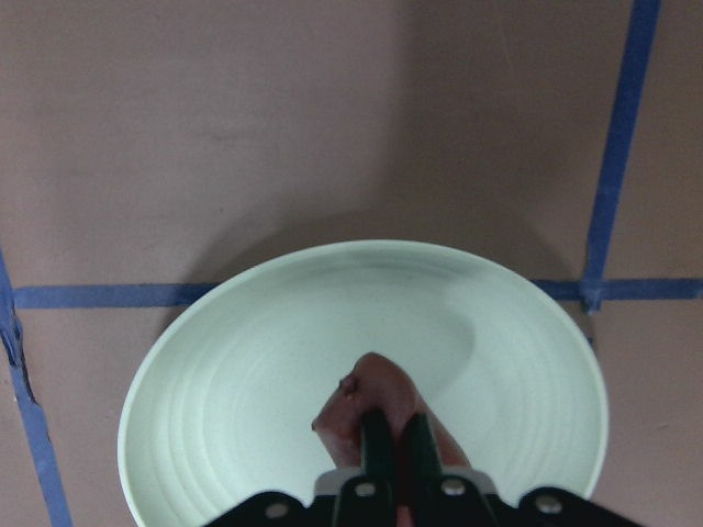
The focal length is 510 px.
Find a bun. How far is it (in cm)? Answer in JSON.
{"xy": [368, 400], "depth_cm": 15.1}
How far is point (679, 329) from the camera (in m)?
0.23
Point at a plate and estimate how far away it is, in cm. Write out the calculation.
Location: (243, 384)
Edge pixels: (128, 394), (597, 360)
Span in the image = √((597 − 128)² + (394 − 360)²) = 470 px
Actual span ≈ 18.5 cm
Depth = focal length × actual span / span in the image = 510 × 18.5 / 470 = 20.1 cm
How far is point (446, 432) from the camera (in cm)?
15.9
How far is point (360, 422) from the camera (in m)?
0.15
